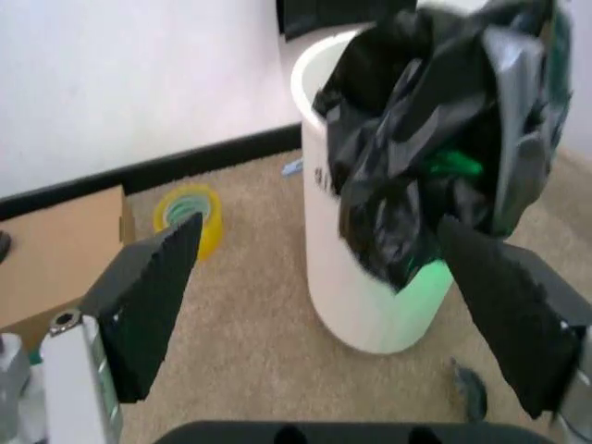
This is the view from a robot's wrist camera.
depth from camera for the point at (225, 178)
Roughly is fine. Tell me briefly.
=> I'd say 0.60 metres.
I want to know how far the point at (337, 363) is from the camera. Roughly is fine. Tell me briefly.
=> Its depth is about 0.39 metres.
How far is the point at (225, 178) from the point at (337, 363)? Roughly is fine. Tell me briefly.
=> About 0.35 metres, straight-line.
